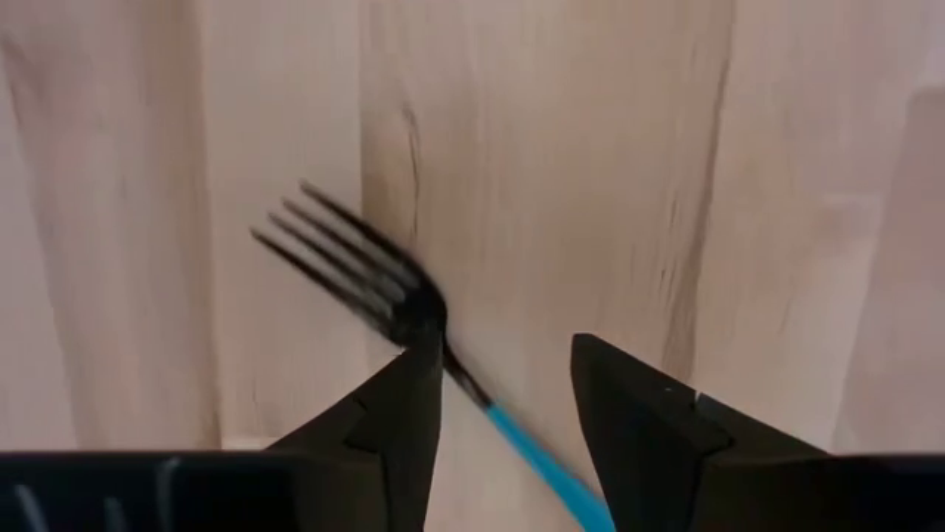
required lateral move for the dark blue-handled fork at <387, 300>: left
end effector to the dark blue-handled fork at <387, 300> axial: 2.3 cm
